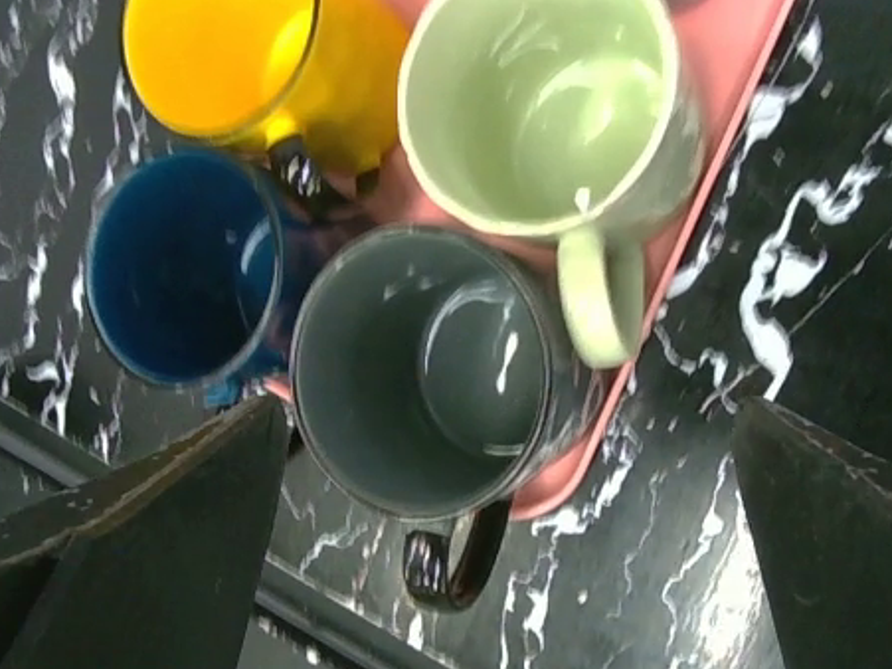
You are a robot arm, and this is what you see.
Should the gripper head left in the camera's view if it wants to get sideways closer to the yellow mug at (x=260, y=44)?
yes
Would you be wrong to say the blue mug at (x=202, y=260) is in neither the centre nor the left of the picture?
yes
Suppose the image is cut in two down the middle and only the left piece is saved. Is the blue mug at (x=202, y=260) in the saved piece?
yes
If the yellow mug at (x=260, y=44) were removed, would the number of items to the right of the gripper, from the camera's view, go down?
no
